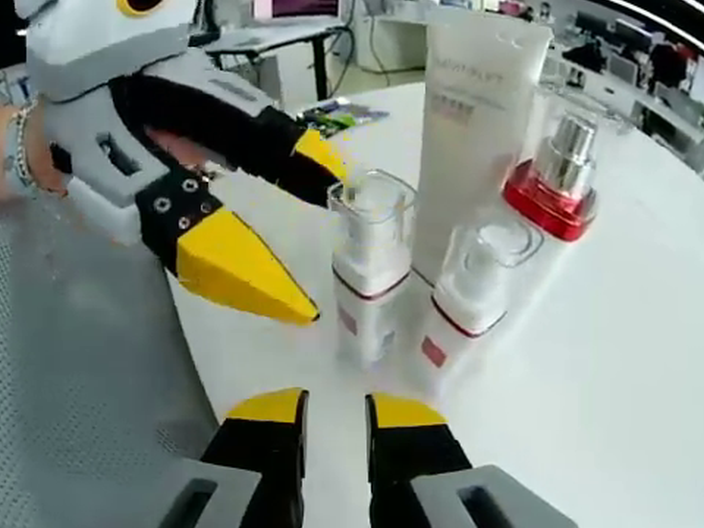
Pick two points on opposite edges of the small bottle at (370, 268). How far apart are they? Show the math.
True span ~ 3.2 cm
Edge pixels: (333, 268), (409, 268)
Span in the image = 409 - 333 = 76 px
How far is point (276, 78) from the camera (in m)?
1.685
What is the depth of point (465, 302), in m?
0.106
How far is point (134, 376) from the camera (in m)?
0.178
